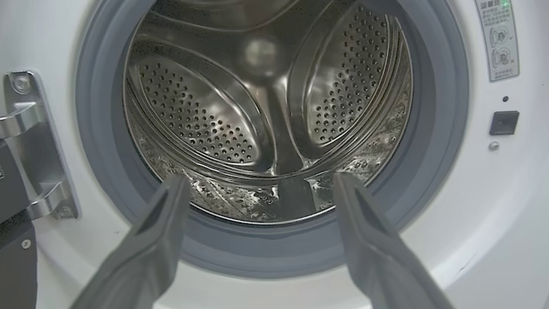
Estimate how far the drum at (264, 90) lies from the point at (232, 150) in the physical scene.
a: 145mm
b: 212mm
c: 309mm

a

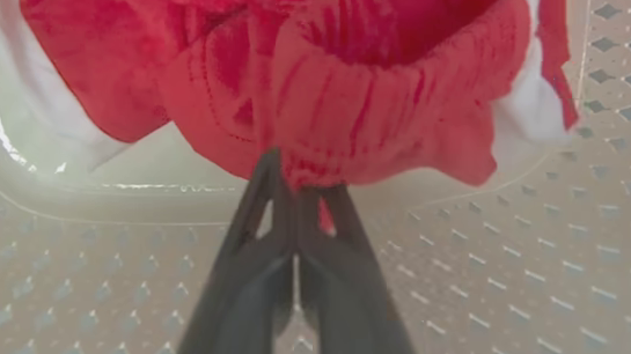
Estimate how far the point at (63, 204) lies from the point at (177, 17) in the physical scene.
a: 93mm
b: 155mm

a

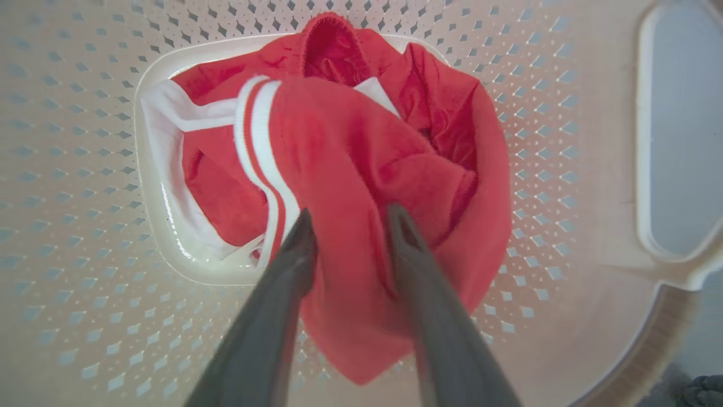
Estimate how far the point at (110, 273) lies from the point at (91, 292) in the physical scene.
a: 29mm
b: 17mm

b

